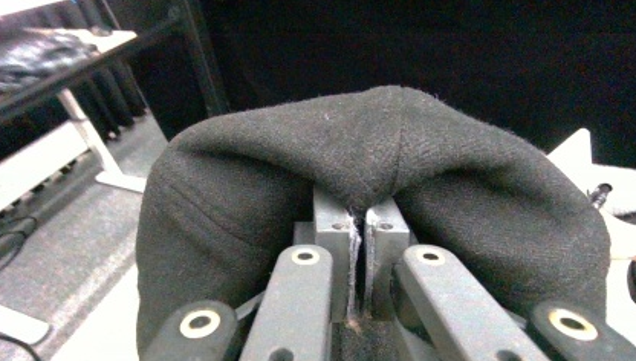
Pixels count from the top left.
- the spot at (12, 135) depth value: 161.9 cm
- camera proximity the spot at (19, 295) vs the spot at (28, 34): The spot at (28, 34)
- sensor-to-spot at (601, 39) distance: 92.7 cm
- point-to-point distance the spot at (12, 135)–the spot at (561, 120): 238.5 cm
